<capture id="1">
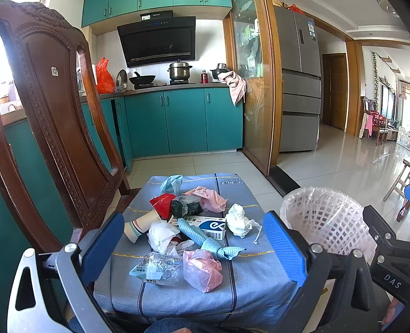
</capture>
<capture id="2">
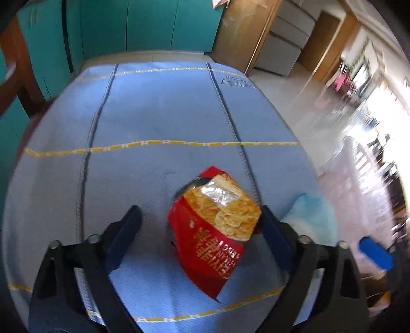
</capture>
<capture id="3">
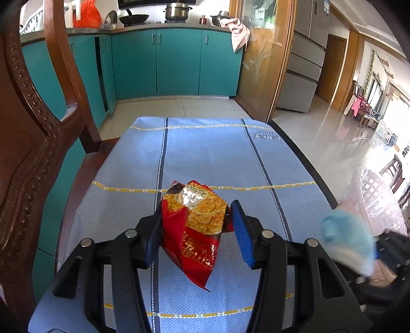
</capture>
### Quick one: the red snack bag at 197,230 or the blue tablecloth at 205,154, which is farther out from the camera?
the blue tablecloth

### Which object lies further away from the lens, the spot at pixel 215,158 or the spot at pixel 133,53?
the spot at pixel 133,53

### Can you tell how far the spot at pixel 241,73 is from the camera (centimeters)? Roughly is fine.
approx. 140 cm

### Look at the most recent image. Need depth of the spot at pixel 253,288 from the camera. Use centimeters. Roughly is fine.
approx. 12 cm

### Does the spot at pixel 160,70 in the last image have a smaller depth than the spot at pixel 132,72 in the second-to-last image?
no

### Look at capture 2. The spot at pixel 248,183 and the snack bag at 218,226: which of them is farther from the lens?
the spot at pixel 248,183

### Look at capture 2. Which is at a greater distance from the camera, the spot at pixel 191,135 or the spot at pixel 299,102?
the spot at pixel 299,102

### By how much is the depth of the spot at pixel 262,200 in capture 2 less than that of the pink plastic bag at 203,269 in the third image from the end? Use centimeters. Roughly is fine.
9 cm

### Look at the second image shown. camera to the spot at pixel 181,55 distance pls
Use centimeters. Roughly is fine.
approx. 121 cm

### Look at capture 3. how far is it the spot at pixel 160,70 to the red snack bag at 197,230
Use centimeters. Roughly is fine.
approx. 154 cm

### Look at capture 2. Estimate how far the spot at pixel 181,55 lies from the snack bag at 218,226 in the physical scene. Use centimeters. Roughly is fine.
approx. 155 cm

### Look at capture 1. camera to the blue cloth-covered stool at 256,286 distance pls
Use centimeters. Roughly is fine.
approx. 24 cm

